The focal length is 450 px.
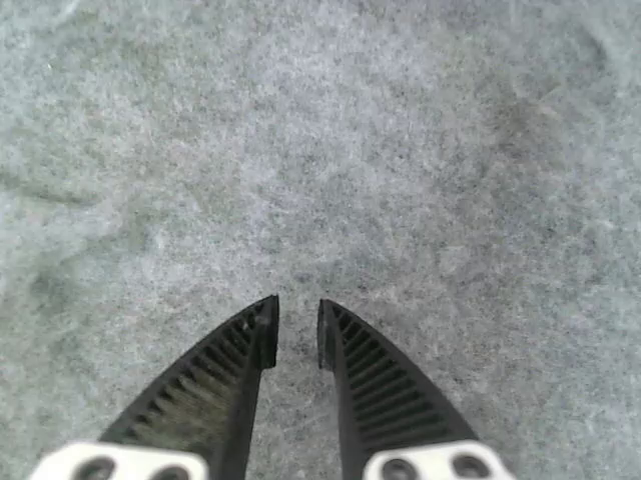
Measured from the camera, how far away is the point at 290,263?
13.9 centimetres

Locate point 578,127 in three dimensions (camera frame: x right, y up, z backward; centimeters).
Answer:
(8.4, 3.8, -15.2)

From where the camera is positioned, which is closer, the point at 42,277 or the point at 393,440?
the point at 393,440

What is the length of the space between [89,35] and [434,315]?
138 mm

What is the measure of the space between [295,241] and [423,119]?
0.189 ft

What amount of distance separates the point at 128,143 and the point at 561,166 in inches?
5.46

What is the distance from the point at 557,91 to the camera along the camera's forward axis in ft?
0.501

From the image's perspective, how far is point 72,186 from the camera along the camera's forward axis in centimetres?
13.5

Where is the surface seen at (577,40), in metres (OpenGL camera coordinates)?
(0.085, 0.069, -0.155)

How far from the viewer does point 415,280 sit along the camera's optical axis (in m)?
0.142

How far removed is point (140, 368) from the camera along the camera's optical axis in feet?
0.433

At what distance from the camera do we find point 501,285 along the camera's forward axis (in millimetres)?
145

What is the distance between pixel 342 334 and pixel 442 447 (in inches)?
1.61

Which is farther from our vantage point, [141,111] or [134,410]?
[141,111]

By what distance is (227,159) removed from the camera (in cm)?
14.0

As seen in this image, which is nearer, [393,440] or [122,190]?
[393,440]

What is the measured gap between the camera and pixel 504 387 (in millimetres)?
142

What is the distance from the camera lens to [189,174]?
0.139 m

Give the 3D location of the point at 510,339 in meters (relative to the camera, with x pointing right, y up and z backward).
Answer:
(0.057, -0.031, -0.144)

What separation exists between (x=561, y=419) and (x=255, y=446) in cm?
9.5
